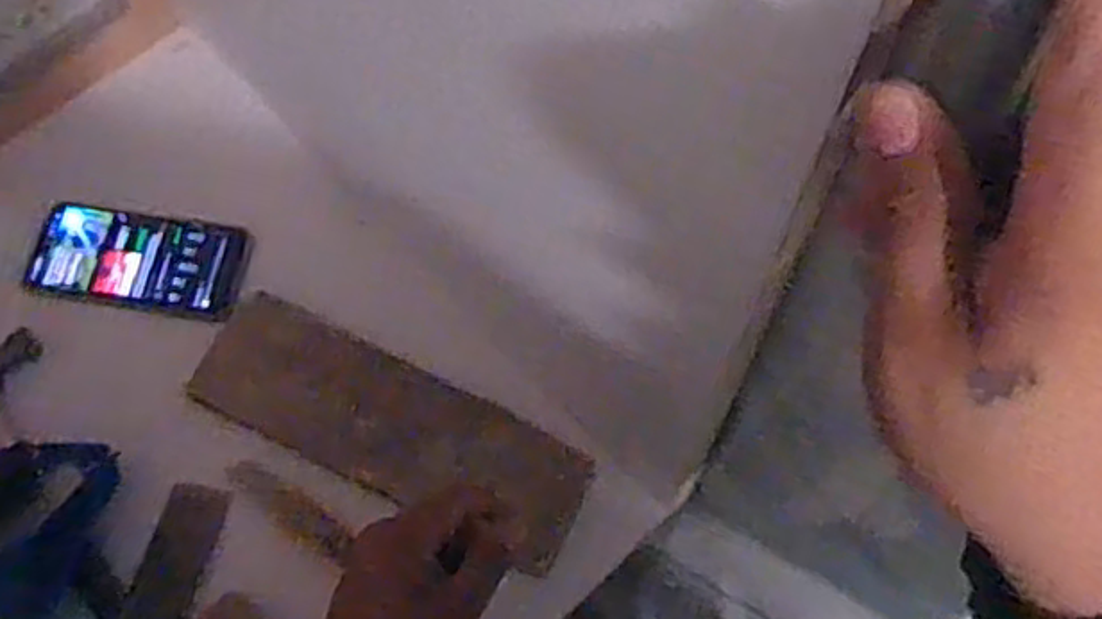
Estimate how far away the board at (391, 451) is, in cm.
76.4
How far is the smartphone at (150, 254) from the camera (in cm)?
81.8
